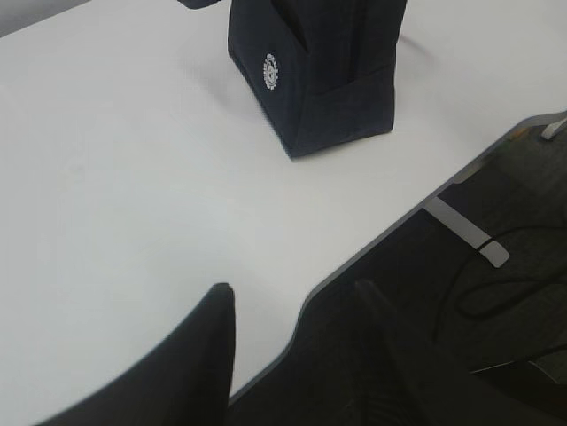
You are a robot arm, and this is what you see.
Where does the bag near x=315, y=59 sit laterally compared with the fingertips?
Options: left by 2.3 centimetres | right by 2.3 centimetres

right by 2.3 centimetres

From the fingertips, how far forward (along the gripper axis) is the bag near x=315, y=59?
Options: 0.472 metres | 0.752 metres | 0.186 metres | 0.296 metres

0.296 metres

